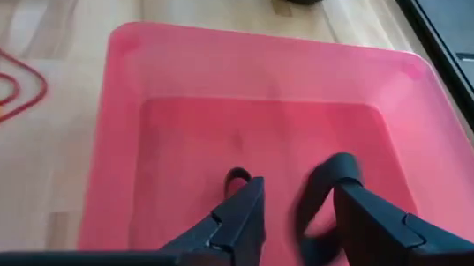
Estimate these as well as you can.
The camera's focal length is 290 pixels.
Left or right of the gripper: the bright pink translucent bin at pixel (223, 100)? Format: JSON
=> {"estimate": "left"}
Tell me how much farther the gripper must advance to line up with the bright pink translucent bin at pixel (223, 100). Answer in cm. Format: JSON
=> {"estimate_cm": 15.7}
